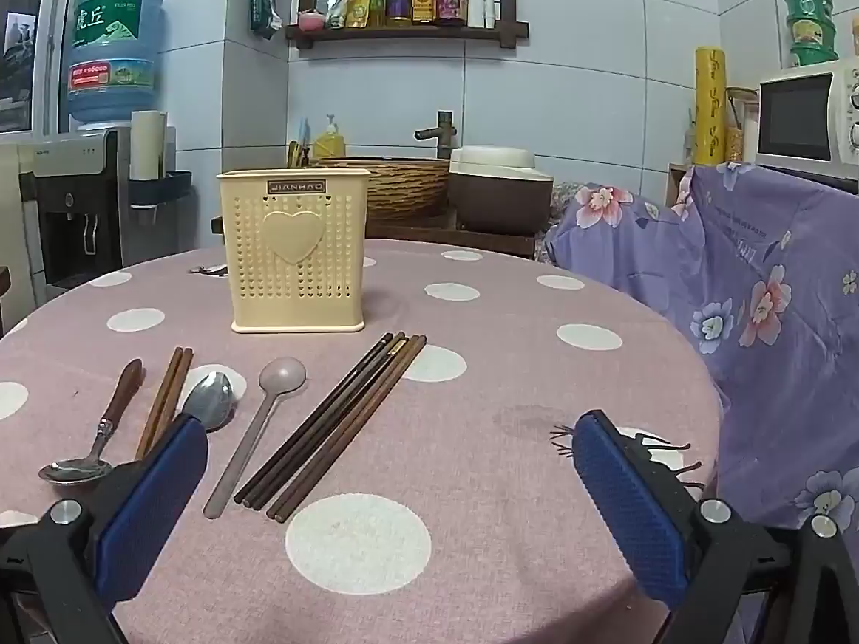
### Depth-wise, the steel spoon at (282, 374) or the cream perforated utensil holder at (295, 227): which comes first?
steel spoon

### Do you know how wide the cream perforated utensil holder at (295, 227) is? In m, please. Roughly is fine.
0.13

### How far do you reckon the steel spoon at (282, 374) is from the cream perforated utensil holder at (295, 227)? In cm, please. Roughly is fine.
14

